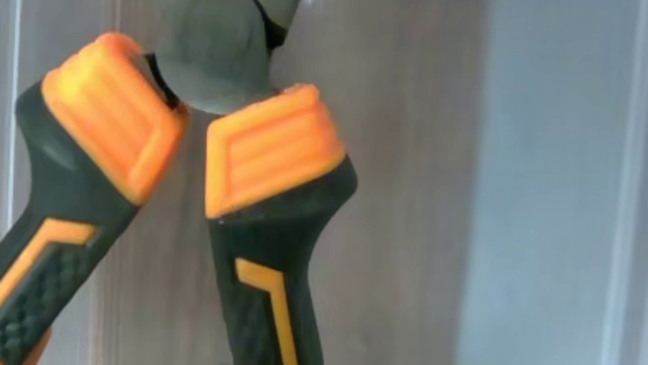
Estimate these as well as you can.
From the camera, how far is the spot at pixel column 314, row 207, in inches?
3 in.
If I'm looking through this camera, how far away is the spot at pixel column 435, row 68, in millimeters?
247 mm.
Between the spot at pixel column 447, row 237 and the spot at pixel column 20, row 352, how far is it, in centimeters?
20 cm.
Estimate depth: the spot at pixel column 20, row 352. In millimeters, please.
73 mm.
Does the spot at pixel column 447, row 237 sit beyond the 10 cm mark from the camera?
Yes.
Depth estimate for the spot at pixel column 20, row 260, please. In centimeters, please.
7 cm.
